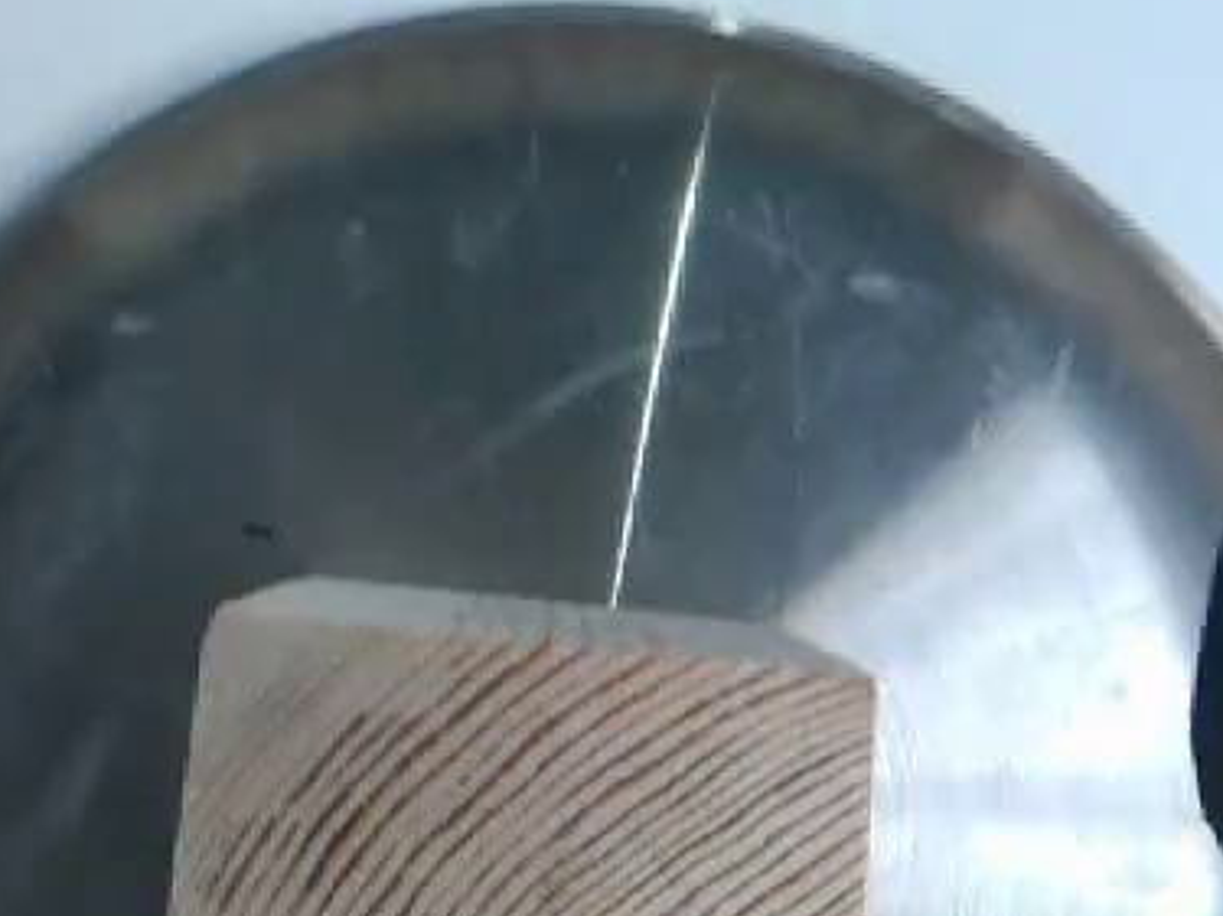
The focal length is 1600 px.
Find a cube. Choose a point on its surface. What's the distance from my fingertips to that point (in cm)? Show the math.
Where the fingertips would meet: pixel (571, 698), depth ~ 12.0 cm
Cube: pixel (526, 868), depth ~ 18.7 cm
Ahead = object depth - fingertip depth = 18.7 - 12.0 = 6.7 cm
Right of the fingertips ~ -0.4 cm
Down from the fingertips ~ 3.9 cm
Distance = sqrt(ahead**2 + right**2 + down**2) = sqrt(6.7**2 + (-0.4)**2 + 3.9**2) = 7.8 cm
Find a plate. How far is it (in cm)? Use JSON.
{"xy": [494, 252], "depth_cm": 27.5}
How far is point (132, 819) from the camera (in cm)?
26.1
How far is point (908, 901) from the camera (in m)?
0.26
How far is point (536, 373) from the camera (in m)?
0.27
